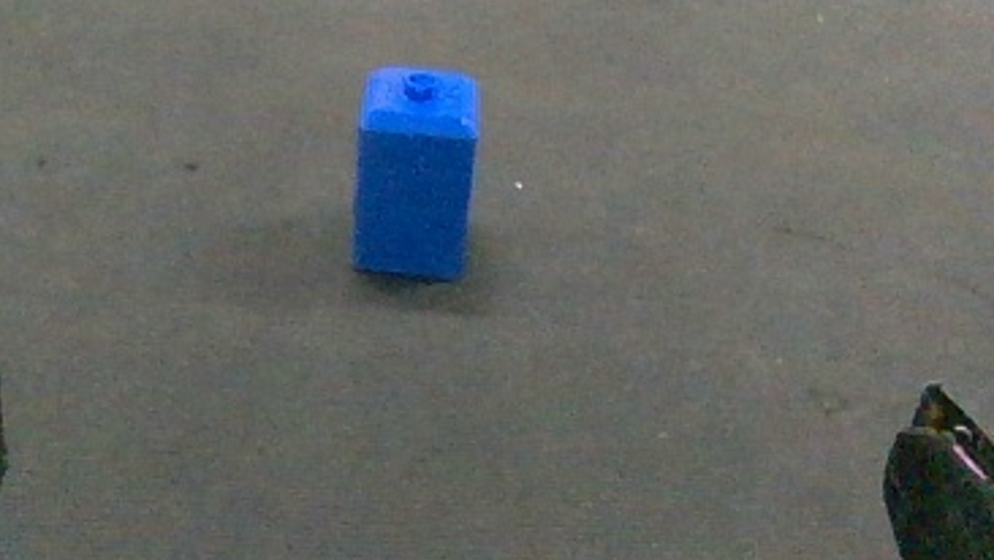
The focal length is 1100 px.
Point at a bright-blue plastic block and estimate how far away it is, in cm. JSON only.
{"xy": [419, 112], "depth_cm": 42.1}
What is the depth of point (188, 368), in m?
0.401
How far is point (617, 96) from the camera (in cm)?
59.0
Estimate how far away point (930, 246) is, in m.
0.483
